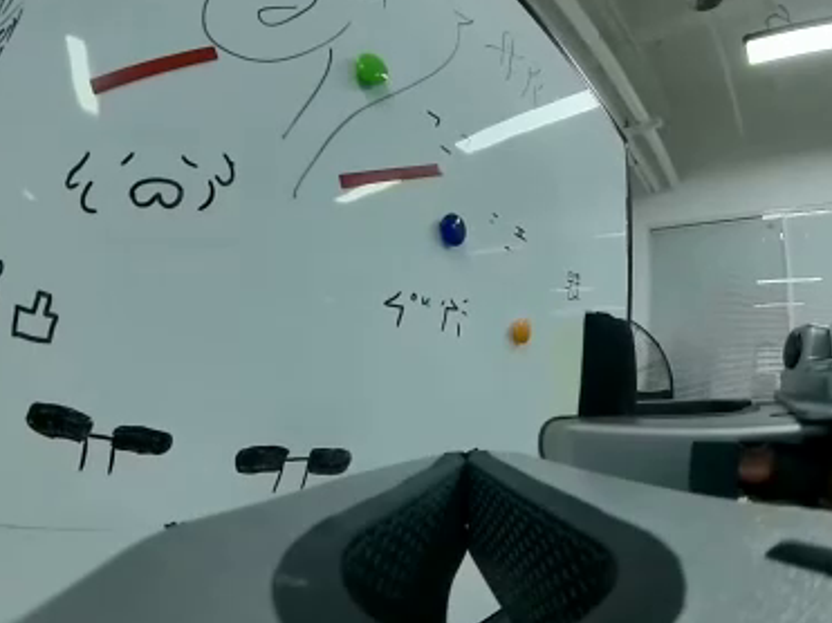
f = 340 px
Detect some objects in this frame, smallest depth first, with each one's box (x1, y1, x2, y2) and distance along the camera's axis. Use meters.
1. green round magnet: [354, 52, 390, 87]; 0.239 m
2. ceiling light: [455, 90, 599, 155]; 0.576 m
3. white window blind: [650, 220, 789, 399]; 2.402 m

